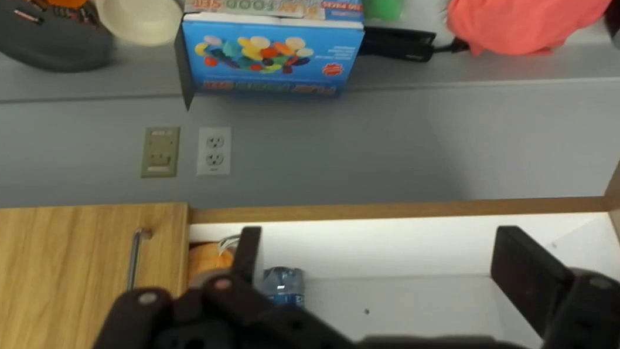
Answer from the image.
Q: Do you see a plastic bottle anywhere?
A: yes
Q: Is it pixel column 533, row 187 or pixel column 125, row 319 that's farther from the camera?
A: pixel column 533, row 187
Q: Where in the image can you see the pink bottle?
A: No pink bottle in view, so I can't say.
